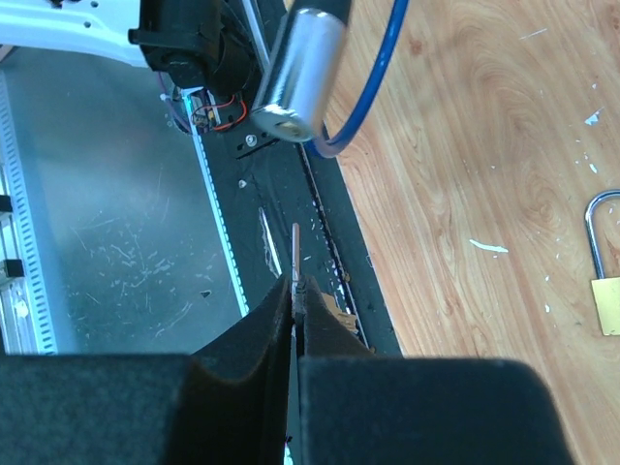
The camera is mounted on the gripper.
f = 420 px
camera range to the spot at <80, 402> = 0.032 m
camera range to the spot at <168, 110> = 0.545 m
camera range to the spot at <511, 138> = 0.375 m
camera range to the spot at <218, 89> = 0.468 m
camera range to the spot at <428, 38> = 0.410 m
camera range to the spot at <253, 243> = 0.482 m
